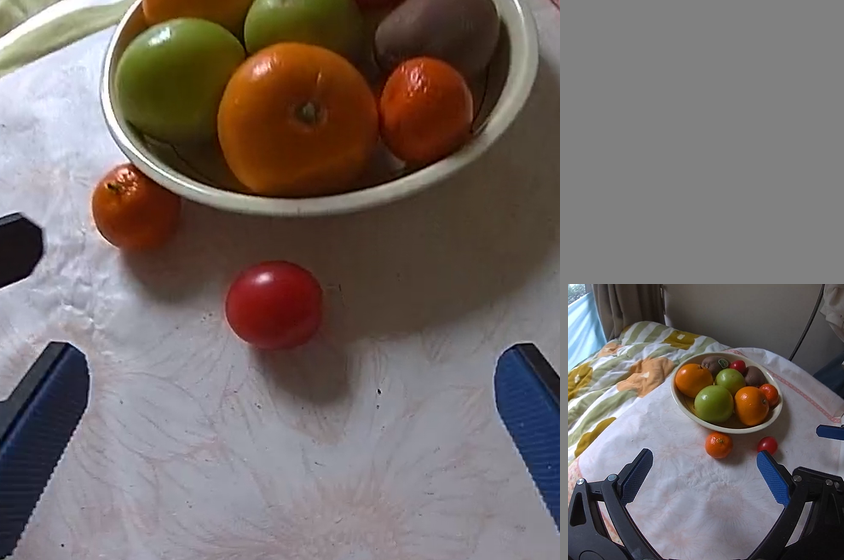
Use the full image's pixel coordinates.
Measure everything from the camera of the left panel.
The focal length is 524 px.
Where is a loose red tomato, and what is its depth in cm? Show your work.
Pixel: (275, 304)
Edge pixels: (224, 306), (323, 306)
Apparent size = 323 - 224 = 99 px
True size ~ 3.4 cm
Depth = focal length * true size / apparent size = 524 * 3.4 / 99 = 18.0 cm
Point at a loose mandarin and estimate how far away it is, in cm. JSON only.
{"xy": [136, 208], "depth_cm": 19.5}
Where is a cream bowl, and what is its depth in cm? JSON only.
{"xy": [496, 117], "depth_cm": 18.0}
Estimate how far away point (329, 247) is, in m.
0.204
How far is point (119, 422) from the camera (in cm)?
18.0
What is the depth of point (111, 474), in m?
0.169
